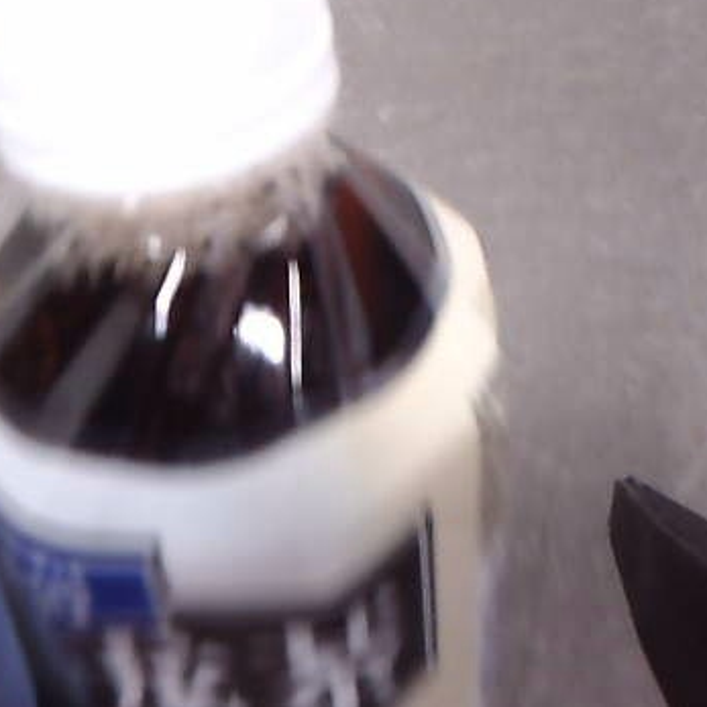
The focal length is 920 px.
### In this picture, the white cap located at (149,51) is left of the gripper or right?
left

